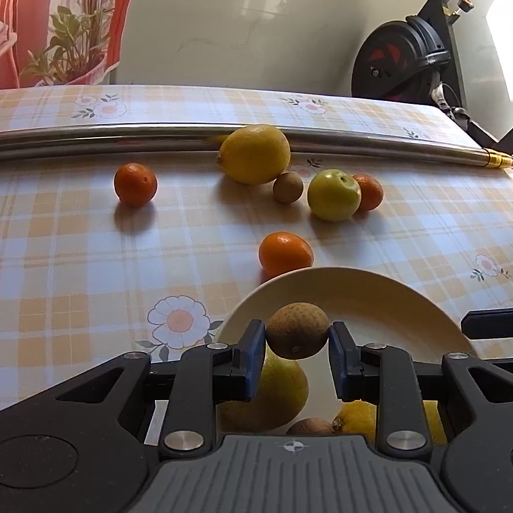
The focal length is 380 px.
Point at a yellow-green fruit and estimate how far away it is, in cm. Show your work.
Position in the image: (255, 153)
Endpoints: (218, 154), (290, 154)
Apparent span = 290 - 218 = 72 px
Real span ~ 6.3 cm
Distance from the camera = focal length * real span / apparent span = 380 * 6.3 / 72 = 33.2 cm
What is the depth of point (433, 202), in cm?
42.2
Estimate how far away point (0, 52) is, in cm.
51.4
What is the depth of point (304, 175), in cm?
38.3
